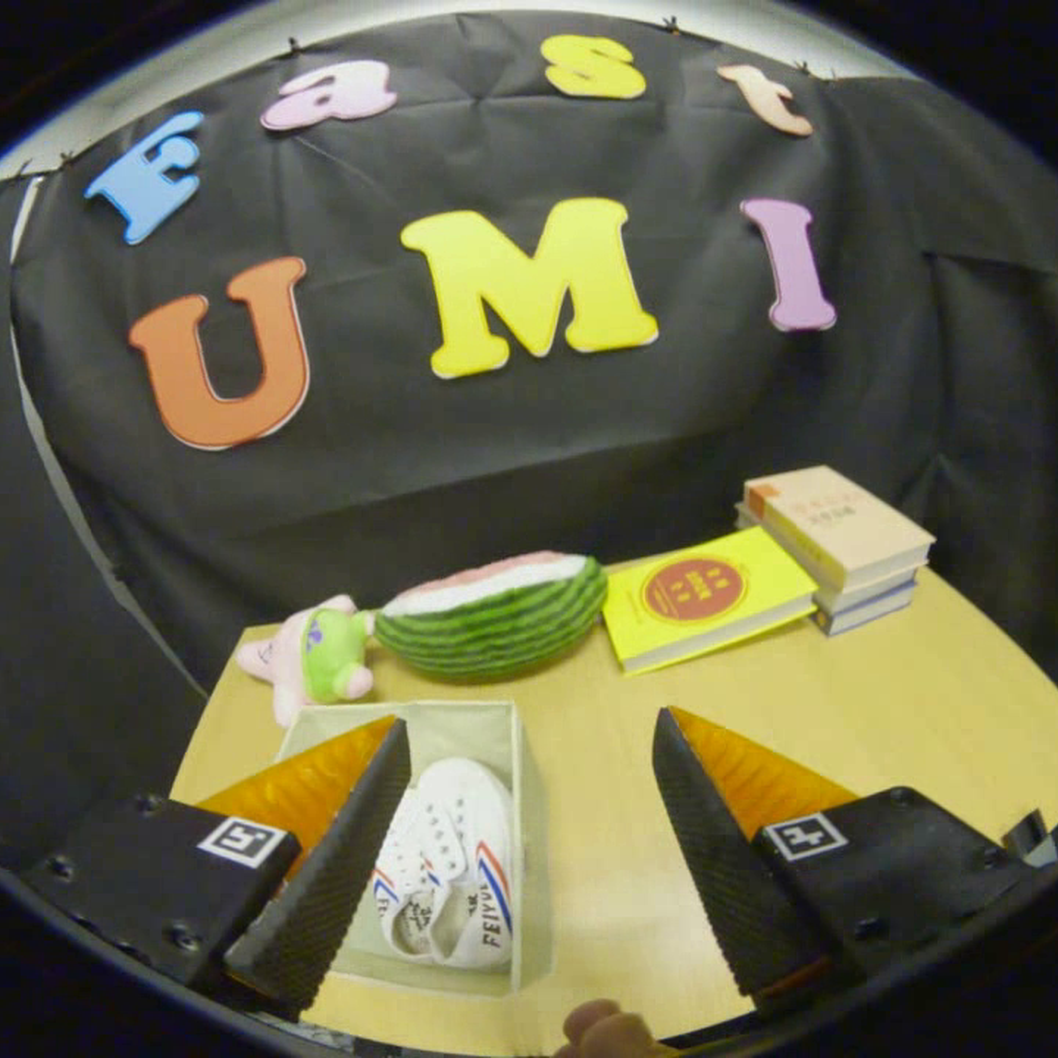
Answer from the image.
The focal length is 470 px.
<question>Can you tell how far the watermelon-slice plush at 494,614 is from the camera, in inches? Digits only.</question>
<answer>19.9</answer>
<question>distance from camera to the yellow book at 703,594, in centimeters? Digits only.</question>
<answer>57.4</answer>
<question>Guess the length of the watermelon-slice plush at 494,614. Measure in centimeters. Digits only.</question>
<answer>27.5</answer>
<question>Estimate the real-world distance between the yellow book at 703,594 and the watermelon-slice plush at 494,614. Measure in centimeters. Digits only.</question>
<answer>26.9</answer>
